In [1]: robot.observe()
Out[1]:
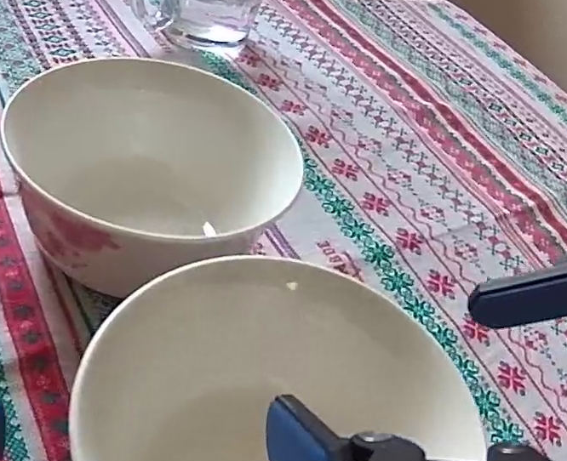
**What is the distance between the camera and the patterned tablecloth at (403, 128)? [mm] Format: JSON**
{"value_mm": 396}

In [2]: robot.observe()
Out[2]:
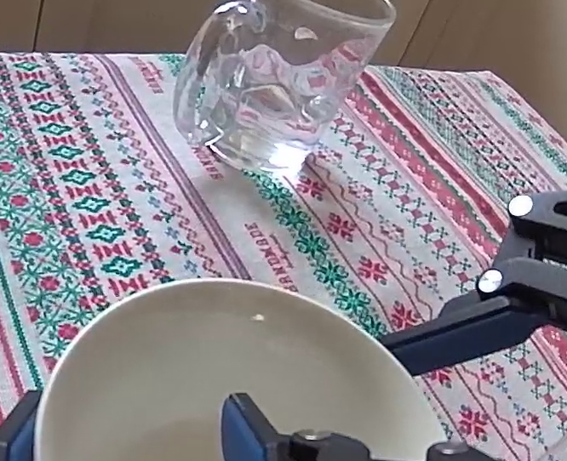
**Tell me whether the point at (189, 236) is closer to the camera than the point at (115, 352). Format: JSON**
{"value": false}

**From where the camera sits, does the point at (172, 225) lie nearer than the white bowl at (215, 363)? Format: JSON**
{"value": false}

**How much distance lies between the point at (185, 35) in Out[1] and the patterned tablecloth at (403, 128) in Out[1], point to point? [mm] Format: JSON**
{"value_mm": 150}

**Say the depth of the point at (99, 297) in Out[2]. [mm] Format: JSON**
{"value_mm": 223}

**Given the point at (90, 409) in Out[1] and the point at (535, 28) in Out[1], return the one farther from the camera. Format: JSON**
{"value": "point at (535, 28) in Out[1]"}

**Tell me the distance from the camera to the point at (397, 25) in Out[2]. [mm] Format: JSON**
{"value_mm": 1202}

